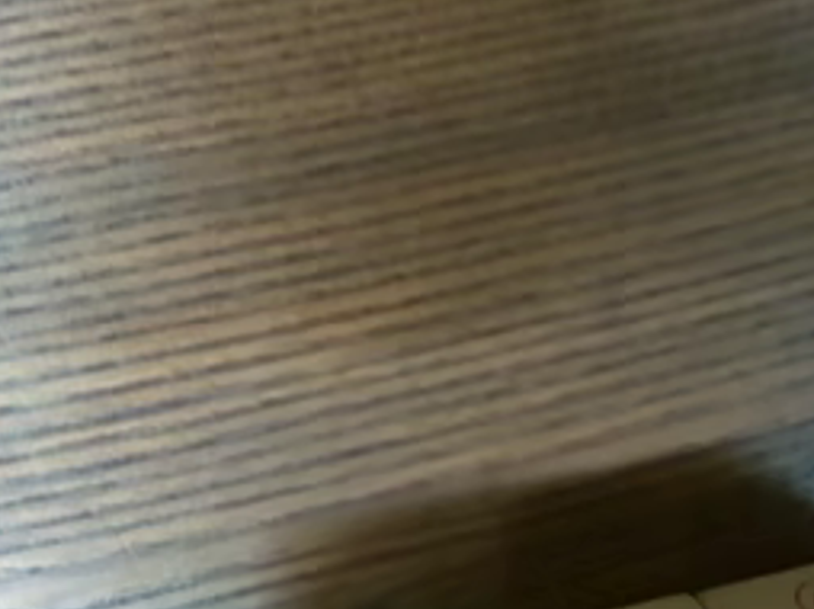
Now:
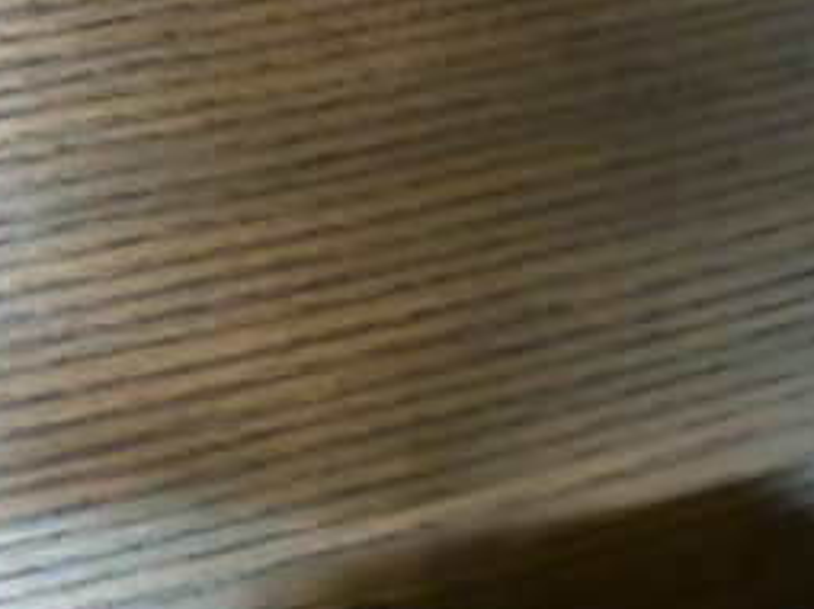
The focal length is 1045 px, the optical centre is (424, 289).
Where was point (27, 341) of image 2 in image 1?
[83, 319]
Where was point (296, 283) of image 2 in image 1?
[307, 273]
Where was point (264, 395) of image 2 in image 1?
[280, 368]
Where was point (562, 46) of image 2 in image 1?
[528, 75]
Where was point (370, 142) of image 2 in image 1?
[368, 155]
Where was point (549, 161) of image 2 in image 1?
[519, 171]
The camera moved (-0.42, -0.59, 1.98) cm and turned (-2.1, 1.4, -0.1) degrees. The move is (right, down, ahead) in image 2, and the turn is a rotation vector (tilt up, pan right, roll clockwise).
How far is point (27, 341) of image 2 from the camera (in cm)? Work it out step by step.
Match in image 1: (83, 319)
Lens distortion: small
Corrected for the turn = (83, 319) rotated by (2.1, -1.4, 0.1) degrees = (55, 280)
Disparity in y = 280 - 341 = -61 px
Pixels from centre = 280 - 289 = -9 px
Depth = (focal length * move down - pixels from centre * move ahead) / disparity = (1045 * (-0.59) - (-9) * 1.98) / (-61) = (-616.55 - (-17.82)) / (-61) = -598.73 / (-61) = 9.8 cm
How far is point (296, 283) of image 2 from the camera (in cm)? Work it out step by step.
Match in image 1: (307, 273)
Lens distortion: small
Corrected for the turn = (307, 273) rotated by (2.1, -1.4, 0.1) degrees = (281, 234)
Disparity in y = 234 - 283 = -49 px
Pixels from centre = 234 - 289 = -55 px
Depth = (focal length * move down - pixels from centre * move ahead) / disparity = (1045 * (-0.59) - (-55) * 1.98) / (-49) = (-616.55 - (-108.9)) / (-49) = -507.65 / (-49) = 10.4 cm
